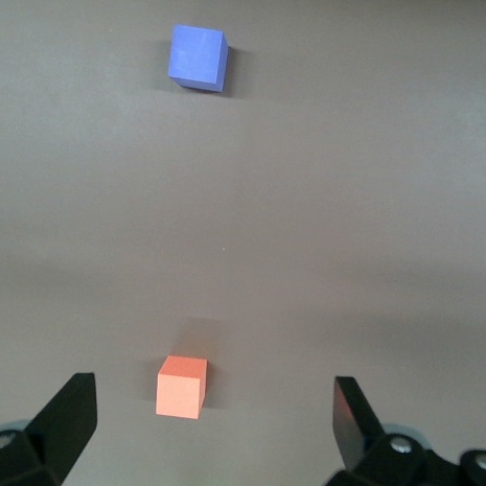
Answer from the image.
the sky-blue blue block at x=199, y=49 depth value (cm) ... 47.8
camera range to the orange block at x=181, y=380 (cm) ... 56.6
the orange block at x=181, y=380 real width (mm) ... 68
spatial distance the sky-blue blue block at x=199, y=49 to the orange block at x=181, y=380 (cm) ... 43.5
